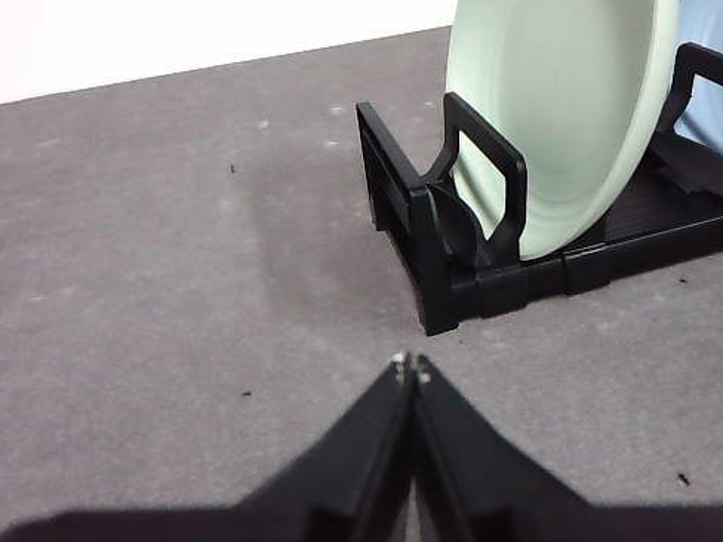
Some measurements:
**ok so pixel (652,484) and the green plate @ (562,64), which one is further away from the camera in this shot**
the green plate @ (562,64)

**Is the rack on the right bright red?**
No, the rack is black.

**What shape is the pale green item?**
Round and shallow

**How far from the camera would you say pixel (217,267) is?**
16 inches

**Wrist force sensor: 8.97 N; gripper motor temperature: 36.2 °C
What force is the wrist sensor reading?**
The wrist force sensor reads 8.97 N.

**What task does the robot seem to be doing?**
Loading or unloading a rack

